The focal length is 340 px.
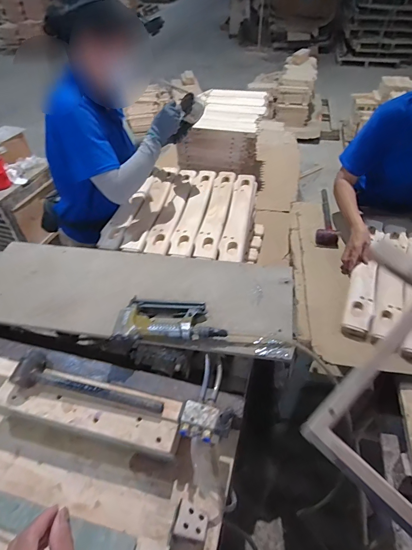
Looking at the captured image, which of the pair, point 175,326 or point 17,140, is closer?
point 175,326

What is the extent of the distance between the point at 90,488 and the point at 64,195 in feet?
2.892

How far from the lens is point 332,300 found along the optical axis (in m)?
0.987

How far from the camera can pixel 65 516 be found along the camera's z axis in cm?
40.6

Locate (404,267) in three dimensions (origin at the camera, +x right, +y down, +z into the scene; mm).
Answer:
(300, -11, 519)

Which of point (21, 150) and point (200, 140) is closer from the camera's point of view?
point (200, 140)

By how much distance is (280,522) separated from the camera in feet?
4.306

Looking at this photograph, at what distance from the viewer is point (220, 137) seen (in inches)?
56.12

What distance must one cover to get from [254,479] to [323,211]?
3.562ft

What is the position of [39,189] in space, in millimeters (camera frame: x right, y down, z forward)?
(-1026, -529, 2119)

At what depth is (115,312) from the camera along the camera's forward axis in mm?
821

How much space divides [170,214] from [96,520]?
0.832 metres

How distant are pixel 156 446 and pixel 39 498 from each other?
0.248 meters

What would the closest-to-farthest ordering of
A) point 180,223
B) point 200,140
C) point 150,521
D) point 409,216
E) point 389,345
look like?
point 150,521, point 389,345, point 180,223, point 409,216, point 200,140

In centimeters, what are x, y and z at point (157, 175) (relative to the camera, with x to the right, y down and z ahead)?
(-18.7, -38.1, 131.3)

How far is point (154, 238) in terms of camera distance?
1.057m

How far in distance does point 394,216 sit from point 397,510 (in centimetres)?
104.1

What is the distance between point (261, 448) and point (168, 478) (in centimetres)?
81.4

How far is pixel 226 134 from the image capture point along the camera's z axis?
1409mm

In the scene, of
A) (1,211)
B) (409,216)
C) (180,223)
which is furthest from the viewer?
(1,211)

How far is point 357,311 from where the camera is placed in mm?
939

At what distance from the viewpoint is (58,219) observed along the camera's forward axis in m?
1.270

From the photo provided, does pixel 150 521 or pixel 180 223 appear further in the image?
pixel 180 223
